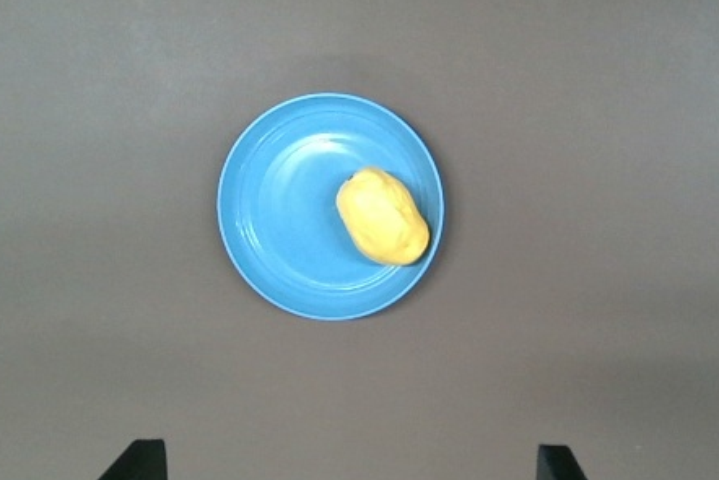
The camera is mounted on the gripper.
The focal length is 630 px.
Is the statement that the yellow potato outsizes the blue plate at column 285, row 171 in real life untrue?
yes
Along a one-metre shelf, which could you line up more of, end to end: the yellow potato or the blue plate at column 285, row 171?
the yellow potato
